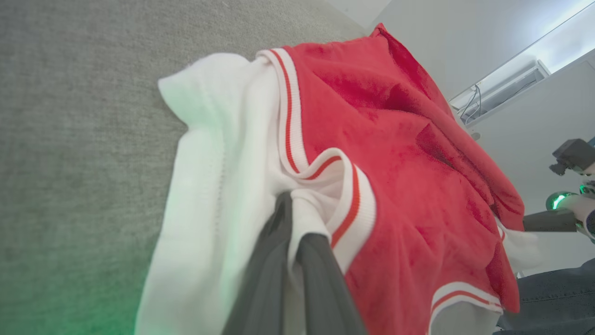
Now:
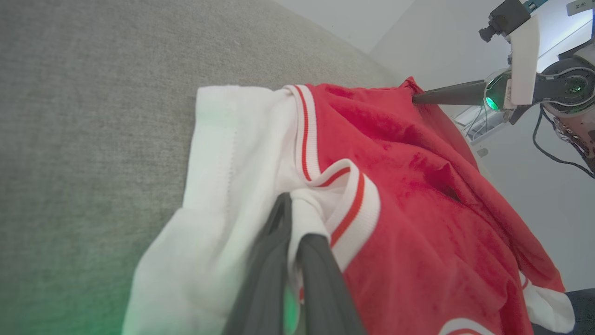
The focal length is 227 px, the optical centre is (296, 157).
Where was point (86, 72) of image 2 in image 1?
[53, 28]
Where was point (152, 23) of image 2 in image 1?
out of view
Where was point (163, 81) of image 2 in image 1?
[142, 41]
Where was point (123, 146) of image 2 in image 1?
[96, 110]
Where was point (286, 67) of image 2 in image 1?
[279, 34]
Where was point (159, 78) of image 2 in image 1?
[137, 38]
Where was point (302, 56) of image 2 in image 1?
[297, 24]
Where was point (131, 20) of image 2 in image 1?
out of view
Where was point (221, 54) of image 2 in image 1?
[208, 15]
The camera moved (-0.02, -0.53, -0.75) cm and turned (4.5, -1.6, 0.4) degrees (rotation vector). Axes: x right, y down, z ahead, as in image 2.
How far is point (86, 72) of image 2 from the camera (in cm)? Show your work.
Match in image 1: (53, 28)
Lens distortion: too large to triangulate
Depth ≈ 9.4 cm
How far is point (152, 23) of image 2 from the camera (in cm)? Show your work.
Match in image 1: out of view, so can't triangulate
Depth ≈ 13.1 cm
